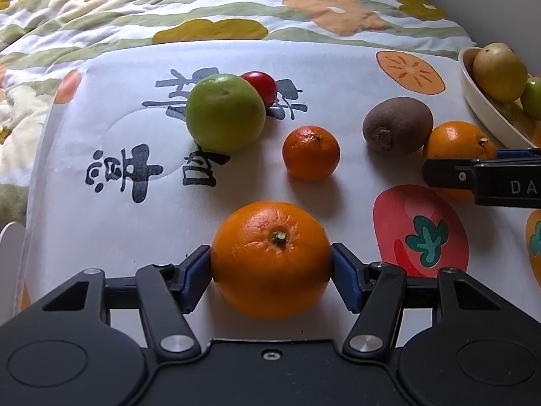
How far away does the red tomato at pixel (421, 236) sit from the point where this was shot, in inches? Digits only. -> 7.7
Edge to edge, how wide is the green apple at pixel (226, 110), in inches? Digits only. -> 2.0
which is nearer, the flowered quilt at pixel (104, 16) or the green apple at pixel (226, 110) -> green apple
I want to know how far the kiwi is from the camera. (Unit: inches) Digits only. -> 8.3
